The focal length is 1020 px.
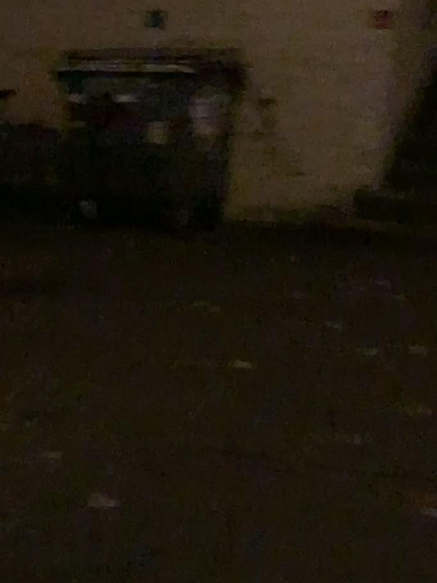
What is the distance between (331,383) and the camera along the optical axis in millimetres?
4485

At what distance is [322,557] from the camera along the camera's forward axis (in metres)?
3.00

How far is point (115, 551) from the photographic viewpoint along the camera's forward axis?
2.93 meters

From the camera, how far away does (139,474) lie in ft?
11.5

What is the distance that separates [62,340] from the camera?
192 inches

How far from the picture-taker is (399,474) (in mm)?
3638

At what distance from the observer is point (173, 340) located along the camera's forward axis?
4.94 metres

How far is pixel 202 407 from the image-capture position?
4.17 metres
